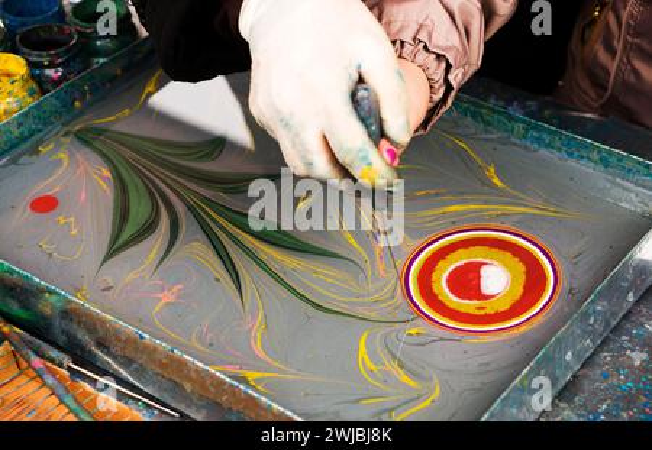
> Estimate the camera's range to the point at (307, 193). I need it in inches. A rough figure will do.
Roughly 45in.
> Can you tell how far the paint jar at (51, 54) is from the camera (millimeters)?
Roughly 1239mm.
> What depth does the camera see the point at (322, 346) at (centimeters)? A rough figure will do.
Roughly 101cm.
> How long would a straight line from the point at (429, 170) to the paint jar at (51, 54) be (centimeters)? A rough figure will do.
Roughly 38cm.
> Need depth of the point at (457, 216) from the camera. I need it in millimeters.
Roughly 1109mm.
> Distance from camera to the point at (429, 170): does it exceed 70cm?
Yes.
